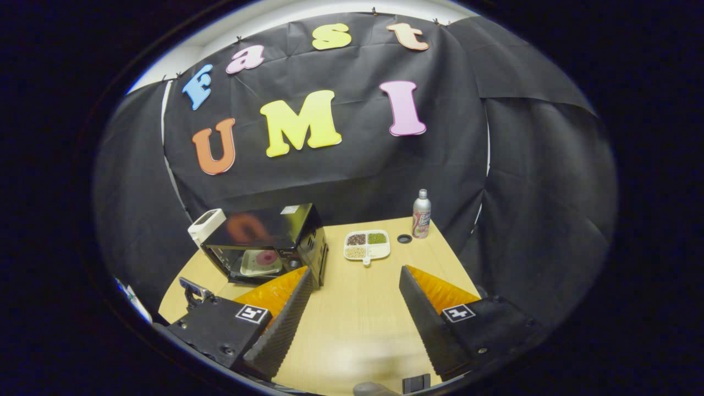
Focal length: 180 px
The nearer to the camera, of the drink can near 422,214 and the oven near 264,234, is the oven.
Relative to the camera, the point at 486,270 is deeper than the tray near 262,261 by 25.2 centimetres.
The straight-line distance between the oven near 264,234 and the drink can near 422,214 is 47.2 centimetres.
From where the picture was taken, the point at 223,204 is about 80.9 centimetres away.
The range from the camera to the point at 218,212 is 66.5 centimetres.
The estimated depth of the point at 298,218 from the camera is 45.8 centimetres.
